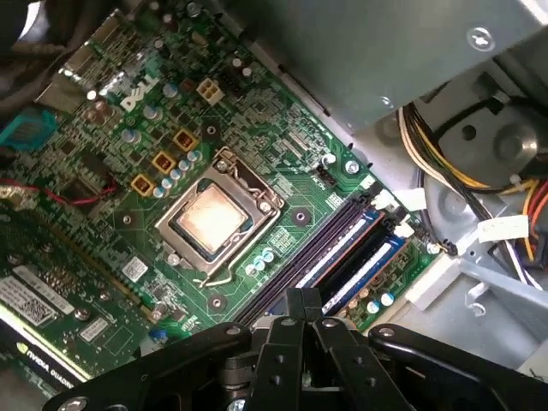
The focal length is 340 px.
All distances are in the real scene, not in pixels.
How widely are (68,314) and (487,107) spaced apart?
10.48 inches

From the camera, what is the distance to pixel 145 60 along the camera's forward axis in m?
0.199

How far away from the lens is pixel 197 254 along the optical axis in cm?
20.4

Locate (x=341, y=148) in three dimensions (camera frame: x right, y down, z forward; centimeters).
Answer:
(4.0, -3.7, 20.6)

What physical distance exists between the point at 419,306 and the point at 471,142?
0.367 ft

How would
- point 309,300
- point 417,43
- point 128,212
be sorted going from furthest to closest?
1. point 128,212
2. point 309,300
3. point 417,43

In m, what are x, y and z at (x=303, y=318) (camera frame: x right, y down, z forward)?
(0.011, 0.043, 0.131)

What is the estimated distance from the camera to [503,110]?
216 mm

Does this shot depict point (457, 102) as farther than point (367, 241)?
Yes

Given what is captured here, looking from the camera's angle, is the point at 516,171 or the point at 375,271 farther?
the point at 516,171

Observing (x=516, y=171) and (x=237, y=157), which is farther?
(x=516, y=171)

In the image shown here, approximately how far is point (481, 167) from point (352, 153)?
8.9cm

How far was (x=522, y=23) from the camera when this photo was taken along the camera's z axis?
0.219ft

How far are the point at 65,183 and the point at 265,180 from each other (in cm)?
12.2

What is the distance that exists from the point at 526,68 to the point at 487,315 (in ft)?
0.537

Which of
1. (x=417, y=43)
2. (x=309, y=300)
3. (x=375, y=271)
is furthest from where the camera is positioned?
(x=375, y=271)

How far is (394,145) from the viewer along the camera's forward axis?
21.6cm

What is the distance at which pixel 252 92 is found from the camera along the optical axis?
7.96 inches

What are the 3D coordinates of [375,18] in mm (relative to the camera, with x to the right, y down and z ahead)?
(30, -58, 101)

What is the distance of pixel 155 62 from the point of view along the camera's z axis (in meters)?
0.199

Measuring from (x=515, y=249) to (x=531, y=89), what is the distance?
0.334ft

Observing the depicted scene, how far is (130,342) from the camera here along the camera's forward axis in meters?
0.173

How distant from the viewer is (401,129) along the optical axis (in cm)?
19.6
